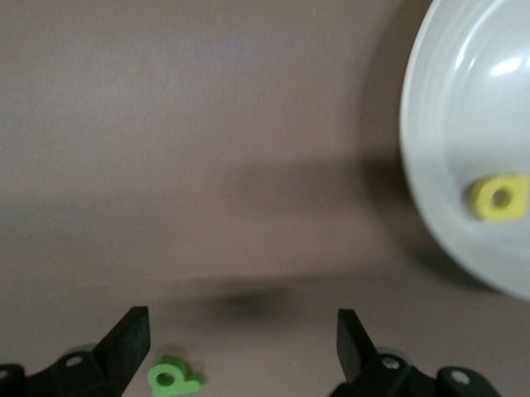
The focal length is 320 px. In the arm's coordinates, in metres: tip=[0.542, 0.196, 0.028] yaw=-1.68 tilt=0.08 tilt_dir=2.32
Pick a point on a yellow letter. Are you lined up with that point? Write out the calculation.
Yellow letter: pixel (499, 197)
Spot straight below the gripper: (251, 287)
Gap right in the picture ~ 0.137 m
Gap up in the picture ~ 0.056 m
Picture right, in the arm's axes = (cos(yaw), sin(yaw)) = (cos(-1.68), sin(-1.68)) = (-0.109, -0.994)
Picture up, in the arm's axes = (-sin(yaw), cos(yaw)) = (0.994, -0.109)
Move = gap right * picture right + gap up * picture up = 0.137 * (-0.109, -0.994) + 0.056 * (0.994, -0.109) = (0.041, -0.142) m
Target = tip + move = (0.542, 0.196) + (0.041, -0.142) = (0.583, 0.054) m
Length of the move = sqrt(0.041**2 + (-0.142)**2) = 0.148 m
Lined up (within 0.02 m)? 0.148 >= 0.02, so no
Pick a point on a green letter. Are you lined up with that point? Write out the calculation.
Green letter: pixel (172, 378)
Spot straight below the gripper: (251, 287)
Gap right in the picture ~ -0.053 m
Gap up in the picture ~ -0.064 m
Picture right, in the arm's axes = (cos(yaw), sin(yaw)) = (cos(-1.68), sin(-1.68)) = (-0.109, -0.994)
Picture up, in the arm's axes = (-sin(yaw), cos(yaw)) = (0.994, -0.109)
Move = gap right * picture right + gap up * picture up = -0.053 * (-0.109, -0.994) + (-0.064) * (0.994, -0.109) = (-0.058, 0.060) m
Target = tip + move = (0.542, 0.196) + (-0.058, 0.060) = (0.484, 0.256) m
Length of the move = sqrt((-0.058)**2 + 0.060**2) = 0.083 m
Lined up (within 0.02 m)? 0.083 >= 0.02, so no
